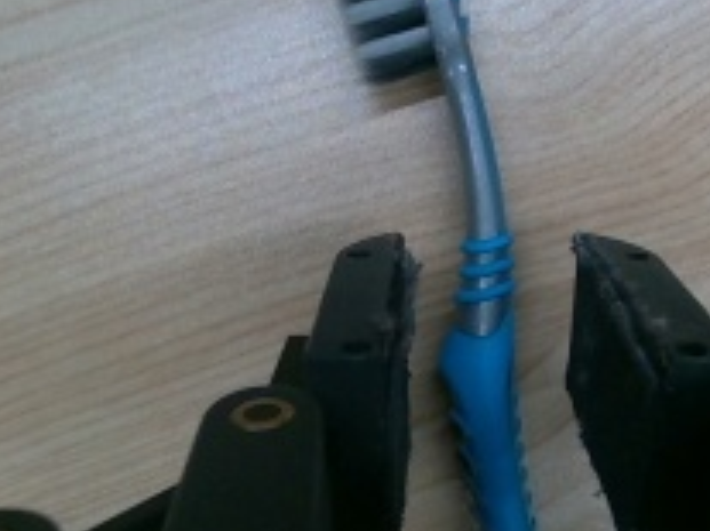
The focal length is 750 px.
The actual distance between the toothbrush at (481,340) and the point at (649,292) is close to 3.1cm.
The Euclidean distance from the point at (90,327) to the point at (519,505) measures 7.2cm.
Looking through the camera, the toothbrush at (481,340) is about 10.5cm away.
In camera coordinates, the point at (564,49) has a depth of 11.4cm.
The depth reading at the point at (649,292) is 7.8cm.
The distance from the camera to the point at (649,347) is 7.2cm.
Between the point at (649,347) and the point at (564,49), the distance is 6.0cm.
